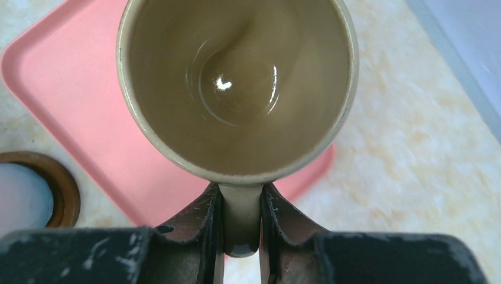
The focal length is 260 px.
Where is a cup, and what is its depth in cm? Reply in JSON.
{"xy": [238, 68], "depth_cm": 14.2}
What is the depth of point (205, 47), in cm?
13.2
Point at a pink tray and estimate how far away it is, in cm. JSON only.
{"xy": [58, 61], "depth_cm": 25.9}
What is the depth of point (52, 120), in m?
0.262
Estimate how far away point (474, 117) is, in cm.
30.8
